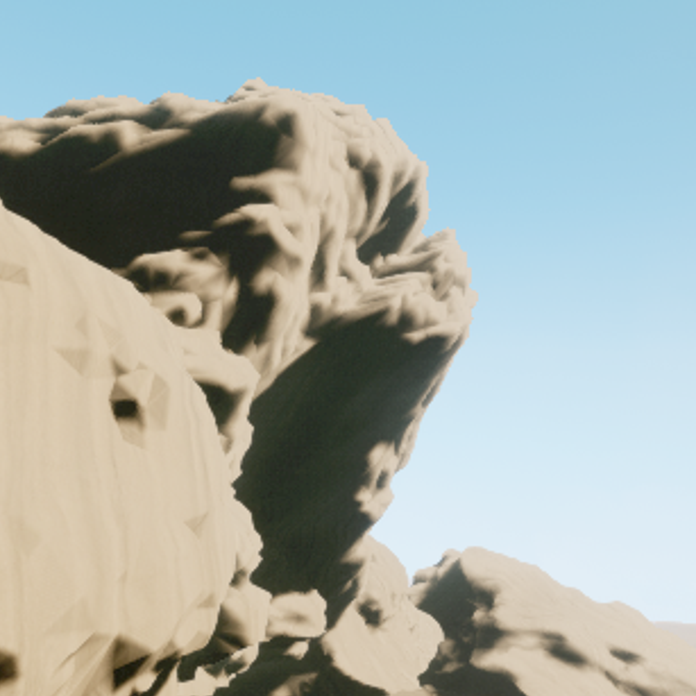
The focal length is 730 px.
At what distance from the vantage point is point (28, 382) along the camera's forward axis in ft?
40.4

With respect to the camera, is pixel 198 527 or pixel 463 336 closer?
pixel 198 527

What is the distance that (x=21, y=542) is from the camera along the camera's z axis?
1061cm

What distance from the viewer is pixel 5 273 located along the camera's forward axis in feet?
42.7

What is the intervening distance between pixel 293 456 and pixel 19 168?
2023 centimetres

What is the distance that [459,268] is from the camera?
4487cm

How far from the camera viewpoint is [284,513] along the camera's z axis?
139 ft

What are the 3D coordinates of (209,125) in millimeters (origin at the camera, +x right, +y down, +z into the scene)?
(-6302, -9720, 32607)

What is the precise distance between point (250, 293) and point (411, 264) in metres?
16.1

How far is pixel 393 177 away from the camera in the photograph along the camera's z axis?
42680 millimetres

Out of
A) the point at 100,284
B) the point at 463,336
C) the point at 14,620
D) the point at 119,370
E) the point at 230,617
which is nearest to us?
the point at 14,620

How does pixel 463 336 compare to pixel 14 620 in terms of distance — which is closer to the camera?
pixel 14 620

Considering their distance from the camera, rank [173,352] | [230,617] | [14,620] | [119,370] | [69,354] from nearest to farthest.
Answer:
[14,620], [69,354], [119,370], [173,352], [230,617]

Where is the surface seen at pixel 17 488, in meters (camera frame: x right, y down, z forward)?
(-5.50, 2.33, 11.20)

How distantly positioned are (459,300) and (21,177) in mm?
25343

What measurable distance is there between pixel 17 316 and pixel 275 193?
2101 centimetres

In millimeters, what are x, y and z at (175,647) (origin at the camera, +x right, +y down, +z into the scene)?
(-3275, 5692, 12968)

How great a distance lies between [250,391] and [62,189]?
13137mm

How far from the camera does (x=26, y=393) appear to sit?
479 inches

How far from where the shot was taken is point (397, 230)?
4589 centimetres

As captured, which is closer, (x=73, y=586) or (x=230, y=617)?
(x=73, y=586)

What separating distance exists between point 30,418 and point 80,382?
162cm

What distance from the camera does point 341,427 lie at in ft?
137
